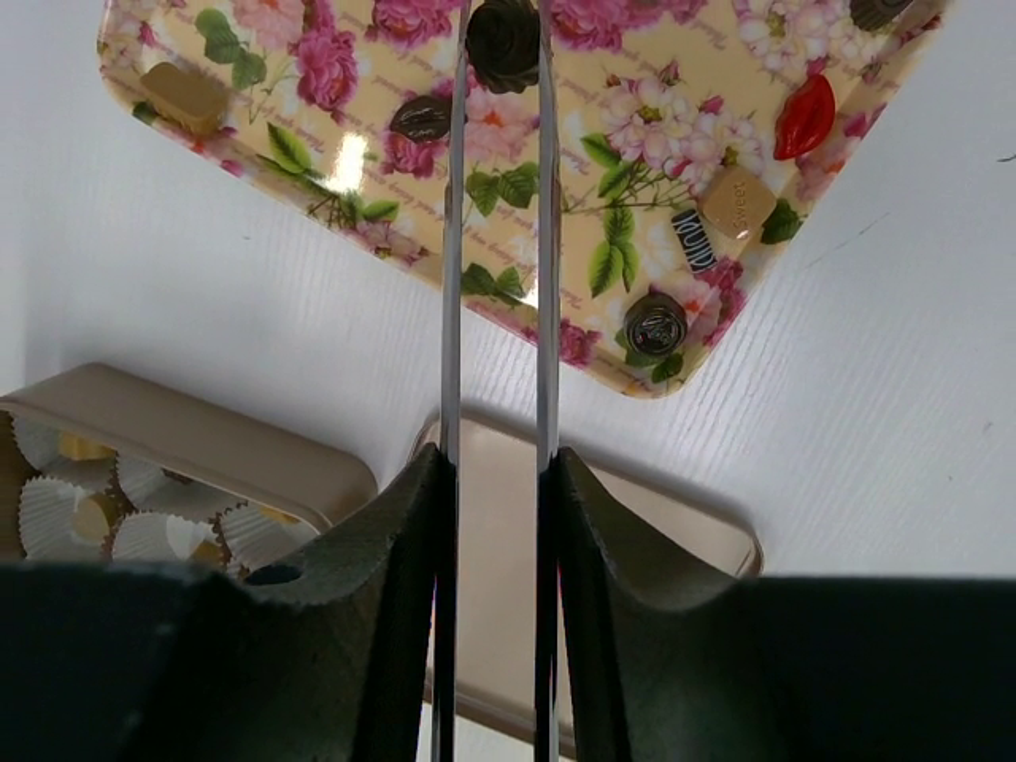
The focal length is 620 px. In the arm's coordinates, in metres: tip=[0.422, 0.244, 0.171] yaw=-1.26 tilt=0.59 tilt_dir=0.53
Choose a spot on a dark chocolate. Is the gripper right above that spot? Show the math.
Dark chocolate: pixel (654, 321)
Where the gripper would land: (550, 325)
Error right in the picture ≈ 0.046 m
Error up in the picture ≈ 0.006 m
Picture right, in the arm's axes = (cos(yaw), sin(yaw)) = (cos(-1.26), sin(-1.26)) = (0.306, -0.952)
Picture up, in the arm's axes = (-sin(yaw), cos(yaw)) = (0.952, 0.306)
Move = error right × picture right + error up × picture up = 0.046 × (0.306, -0.952) + 0.006 × (0.952, 0.306) = (0.020, -0.042) m
Target = tip + move = (0.422, 0.244) + (0.020, -0.042) = (0.442, 0.202) m
Distance to move = √(0.020² + (-0.042)²) = 0.047 m
Lined up (within 0.02 m)? 0.047 ≥ 0.02, so no
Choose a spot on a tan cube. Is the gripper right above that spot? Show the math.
Tan cube: pixel (738, 202)
Where the gripper would land: (550, 325)
Error right in the picture ≈ 0.077 m
Error up in the picture ≈ 0.056 m
Picture right, in the arm's axes = (cos(yaw), sin(yaw)) = (cos(-1.26), sin(-1.26)) = (0.306, -0.952)
Picture up, in the arm's axes = (-sin(yaw), cos(yaw)) = (0.952, 0.306)
Move = error right × picture right + error up × picture up = 0.077 × (0.306, -0.952) + 0.056 × (0.952, 0.306) = (0.077, -0.056) m
Target = tip + move = (0.422, 0.244) + (0.077, -0.056) = (0.499, 0.188) m
Distance to move = √(0.077² + (-0.056)²) = 0.095 m
Lined up (within 0.02 m)? 0.095 ≥ 0.02, so no
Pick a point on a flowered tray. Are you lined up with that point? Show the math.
Flowered tray: pixel (675, 88)
Where the gripper would land: (550, 325)
Error right in the picture ≈ 0.049 m
Error up in the picture ≈ 0.100 m
Picture right, in the arm's axes = (cos(yaw), sin(yaw)) = (cos(-1.26), sin(-1.26)) = (0.306, -0.952)
Picture up, in the arm's axes = (-sin(yaw), cos(yaw)) = (0.952, 0.306)
Move = error right × picture right + error up × picture up = 0.049 × (0.306, -0.952) + 0.100 × (0.952, 0.306) = (0.110, -0.016) m
Target = tip + move = (0.422, 0.244) + (0.110, -0.016) = (0.532, 0.228) m
Distance to move = √(0.110² + (-0.016)²) = 0.111 m
Lined up (within 0.02 m)? 0.111 ≥ 0.02, so no
